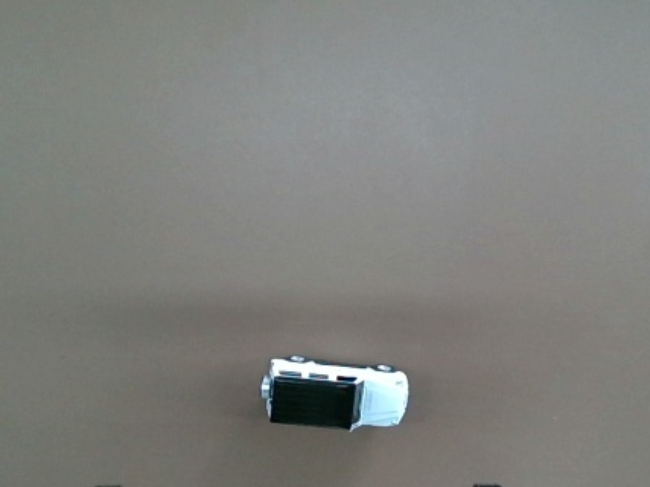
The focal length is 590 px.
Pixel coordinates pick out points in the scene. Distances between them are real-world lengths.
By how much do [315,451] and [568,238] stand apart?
1.010ft

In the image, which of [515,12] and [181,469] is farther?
[181,469]

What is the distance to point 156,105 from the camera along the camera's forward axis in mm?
524

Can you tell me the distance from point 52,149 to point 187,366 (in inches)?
8.96

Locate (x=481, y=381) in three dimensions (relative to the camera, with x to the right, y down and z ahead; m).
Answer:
(0.147, 0.130, 0.545)

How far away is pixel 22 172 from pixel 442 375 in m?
0.422

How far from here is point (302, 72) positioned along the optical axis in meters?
0.522

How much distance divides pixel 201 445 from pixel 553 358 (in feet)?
1.120

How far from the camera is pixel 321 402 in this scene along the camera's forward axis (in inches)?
19.65

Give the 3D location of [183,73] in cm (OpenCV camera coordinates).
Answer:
(-12.3, -14.7, 52.2)

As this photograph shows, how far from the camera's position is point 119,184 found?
1.741 ft

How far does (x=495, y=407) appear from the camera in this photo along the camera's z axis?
1.794 ft

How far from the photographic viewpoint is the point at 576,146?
52.6 cm

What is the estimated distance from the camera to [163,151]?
0.528 metres

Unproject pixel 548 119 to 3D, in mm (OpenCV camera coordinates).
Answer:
(199, -110, 524)

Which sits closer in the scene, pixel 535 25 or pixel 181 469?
pixel 535 25

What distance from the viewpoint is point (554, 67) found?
52.0 centimetres

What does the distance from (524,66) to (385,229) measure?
0.612ft

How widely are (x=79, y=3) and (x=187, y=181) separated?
175mm

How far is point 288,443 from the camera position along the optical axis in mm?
552
